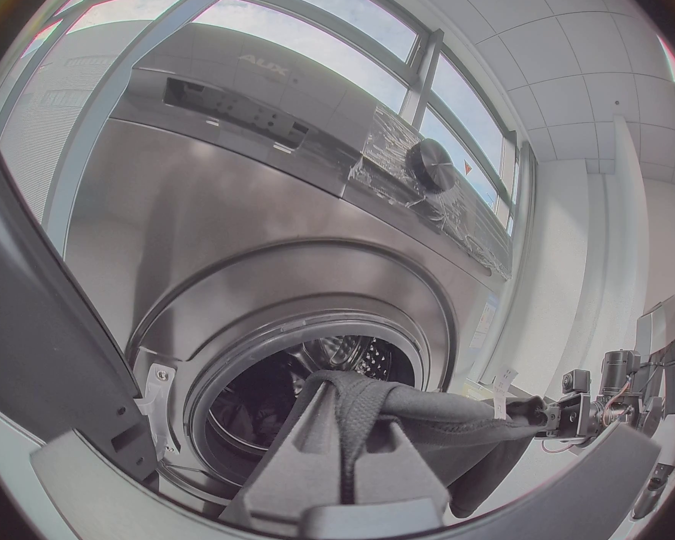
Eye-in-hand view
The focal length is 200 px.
**Question:** Find the distance between point (199, 373) and the camera.
A. 67 millimetres
B. 16 millimetres
C. 33 millimetres
D. 139 millimetres
**Answer:** D. 139 millimetres

**Question:** Point (293, 121) and point (455, 315): which of them is farther from the lens?
A. point (293, 121)
B. point (455, 315)
**Answer:** B. point (455, 315)

**Question:** From where this photo was taken, how far away is point (469, 251)?
A. 668 millimetres
B. 1115 millimetres
C. 239 millimetres
D. 400 millimetres
**Answer:** C. 239 millimetres

